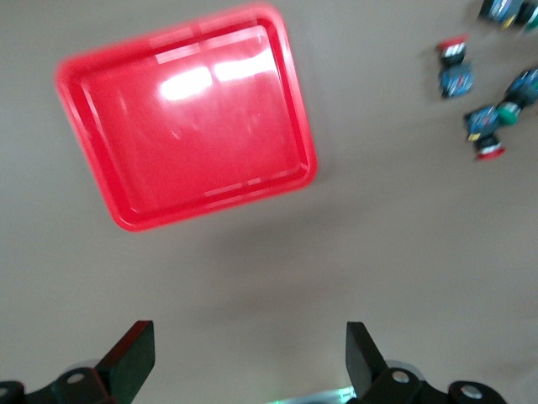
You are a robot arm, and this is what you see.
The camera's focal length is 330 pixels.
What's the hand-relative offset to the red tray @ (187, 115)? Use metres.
left: 0.118, up: 0.169 and forward: 0.348
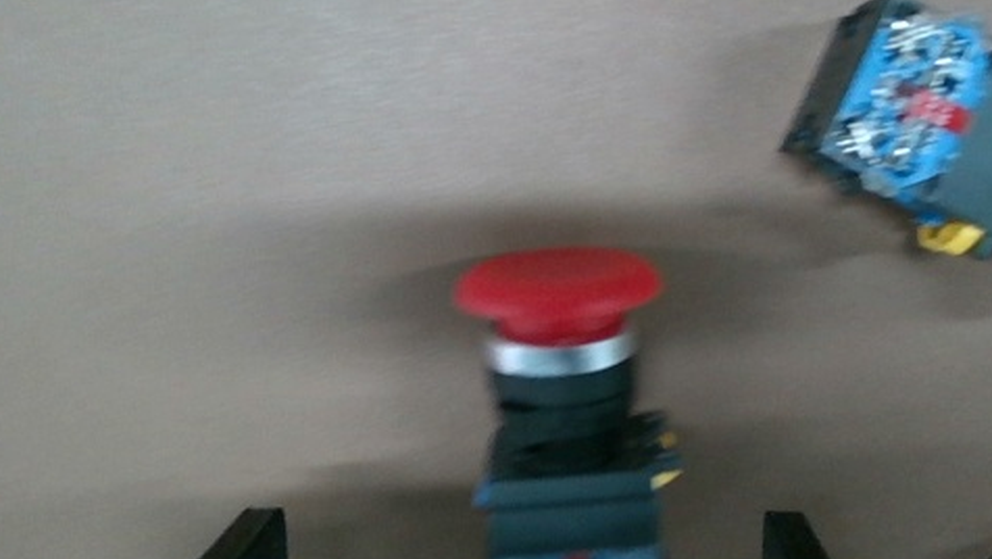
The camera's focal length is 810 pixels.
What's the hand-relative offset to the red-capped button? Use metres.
right: 0.009, up: 0.050 and back: 0.012
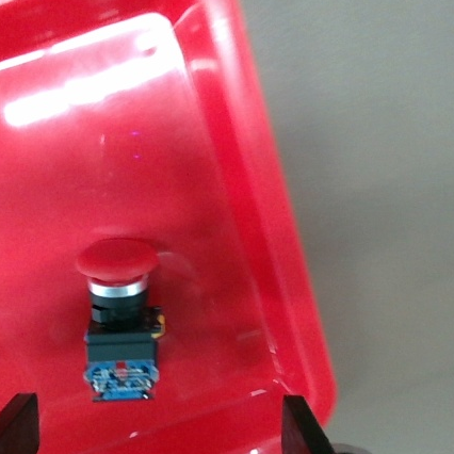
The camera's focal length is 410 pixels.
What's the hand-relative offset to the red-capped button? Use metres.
left: 0.025, up: 0.052 and forward: 0.042
